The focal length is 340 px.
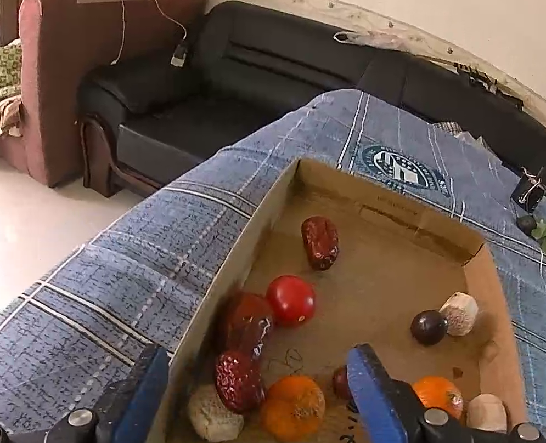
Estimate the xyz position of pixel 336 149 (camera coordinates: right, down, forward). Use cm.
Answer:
(8.2, -9.3, 42.4)

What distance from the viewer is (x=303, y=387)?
0.468 feet

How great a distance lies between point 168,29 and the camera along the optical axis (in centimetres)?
134.5

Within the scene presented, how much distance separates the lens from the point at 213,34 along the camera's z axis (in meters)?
1.406

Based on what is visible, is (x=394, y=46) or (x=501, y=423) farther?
(x=394, y=46)

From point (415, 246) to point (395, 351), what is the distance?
0.417 ft

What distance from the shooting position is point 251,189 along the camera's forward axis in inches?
11.65

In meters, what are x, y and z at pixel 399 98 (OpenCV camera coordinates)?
(0.508, -0.505, 1.234)

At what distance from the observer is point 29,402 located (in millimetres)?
115

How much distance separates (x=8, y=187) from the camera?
128.8 centimetres

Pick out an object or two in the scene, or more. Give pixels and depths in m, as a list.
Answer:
- bigger date [247,319]: 0.164 m
- blue checked cloth [85,330]: 0.155 m
- smooth round tomato [291,300]: 0.185 m
- shallow cardboard box [499,385]: 0.176 m
- pale rough chunk [214,421]: 0.129 m
- dimpled orange [293,407]: 0.134 m

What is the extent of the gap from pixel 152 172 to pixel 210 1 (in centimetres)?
112.6

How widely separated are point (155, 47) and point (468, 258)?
1.533 metres

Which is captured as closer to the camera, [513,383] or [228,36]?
[513,383]

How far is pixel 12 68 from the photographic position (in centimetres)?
122.9

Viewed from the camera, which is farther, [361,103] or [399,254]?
[361,103]

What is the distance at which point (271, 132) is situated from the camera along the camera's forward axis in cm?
41.1

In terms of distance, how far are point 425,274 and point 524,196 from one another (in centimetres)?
40.5
